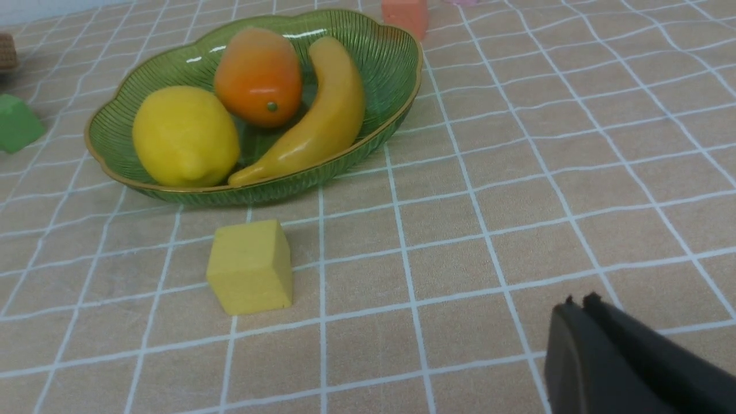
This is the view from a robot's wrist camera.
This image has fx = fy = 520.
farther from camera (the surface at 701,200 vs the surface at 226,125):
The surface at 226,125.
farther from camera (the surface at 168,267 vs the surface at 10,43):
The surface at 10,43.
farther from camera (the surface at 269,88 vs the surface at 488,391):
The surface at 269,88.
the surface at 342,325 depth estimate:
26.7 cm.
